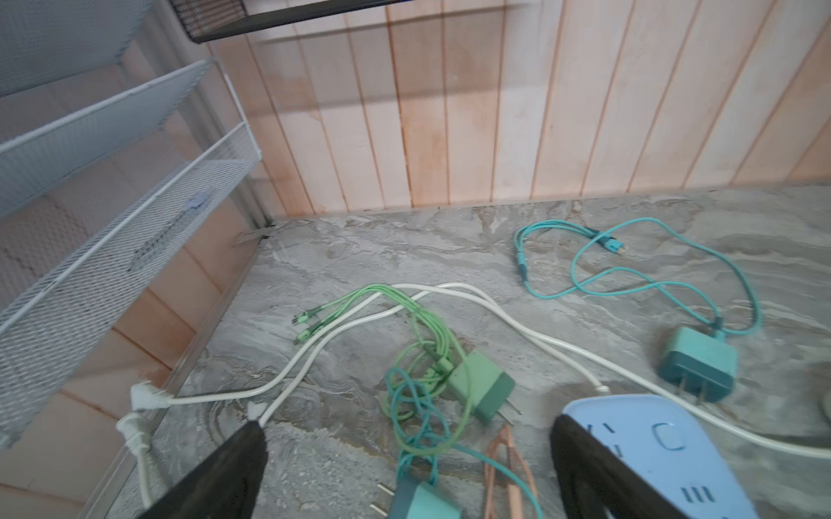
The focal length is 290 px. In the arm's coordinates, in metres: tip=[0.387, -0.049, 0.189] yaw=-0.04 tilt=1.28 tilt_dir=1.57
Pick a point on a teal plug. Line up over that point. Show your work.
Teal plug: at (423, 498)
Spot straight below the gripper: below the image
Error right in the image ~ -0.009 m
Error up in the image ~ 0.009 m
Image right, in the arm's axes = (cos(yaw), sin(yaw)) = (cos(-0.04), sin(-0.04)) = (0.999, -0.040)
Image up, in the arm's axes = (-sin(yaw), cos(yaw)) = (0.040, 0.999)
Move = error right * image right + error up * image up = -0.009 * (0.999, -0.040) + 0.009 * (0.040, 0.999) = (-0.009, 0.009) m
New position = tip + move = (0.387, -0.049) + (-0.009, 0.009) = (0.378, -0.040) m
Distance to move = sqrt((-0.009)**2 + 0.009**2) = 0.013 m
Lined up before moving (within 0.02 m)? 0.013 < 0.02, so yes
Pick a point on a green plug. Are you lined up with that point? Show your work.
Green plug: at (481, 386)
Spot straight below the gripper: below the image
Error right in the image ~ 0.045 m
Error up in the image ~ 0.082 m
Image right, in the arm's axes = (cos(yaw), sin(yaw)) = (cos(-0.04), sin(-0.04)) = (0.999, -0.040)
Image up, in the arm's axes = (-sin(yaw), cos(yaw)) = (0.040, 0.999)
Move = error right * image right + error up * image up = 0.045 * (0.999, -0.040) + 0.082 * (0.040, 0.999) = (0.048, 0.080) m
New position = tip + move = (0.387, -0.049) + (0.048, 0.080) = (0.435, 0.031) m
Distance to move = sqrt(0.048**2 + 0.080**2) = 0.093 m
Lined up (within 0.02 m)? 0.093 >= 0.02, so no
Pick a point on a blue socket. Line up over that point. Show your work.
Blue socket: at (674, 448)
Spot straight below the gripper: below the image
Error right in the image ~ 0.168 m
Error up in the image ~ 0.030 m
Image right, in the arm's axes = (cos(yaw), sin(yaw)) = (cos(-0.04), sin(-0.04)) = (0.999, -0.040)
Image up, in the arm's axes = (-sin(yaw), cos(yaw)) = (0.040, 0.999)
Move = error right * image right + error up * image up = 0.168 * (0.999, -0.040) + 0.030 * (0.040, 0.999) = (0.169, 0.023) m
New position = tip + move = (0.387, -0.049) + (0.169, 0.023) = (0.556, -0.026) m
Distance to move = sqrt(0.169**2 + 0.023**2) = 0.171 m
Lined up before moving (within 0.02 m)? 0.171 >= 0.02, so no
